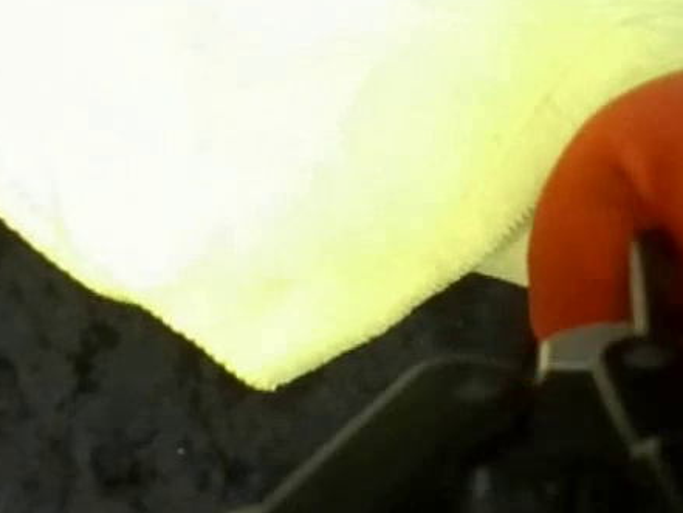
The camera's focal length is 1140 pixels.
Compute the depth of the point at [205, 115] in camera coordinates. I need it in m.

That's 0.25 m.

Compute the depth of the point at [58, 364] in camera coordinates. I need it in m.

That's 0.30 m.

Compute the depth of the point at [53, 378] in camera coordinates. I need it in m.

That's 0.30 m.

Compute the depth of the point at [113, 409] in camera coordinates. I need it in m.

That's 0.30 m.

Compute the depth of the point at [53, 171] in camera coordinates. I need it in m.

That's 0.25 m.

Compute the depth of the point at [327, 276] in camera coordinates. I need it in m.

That's 0.25 m.

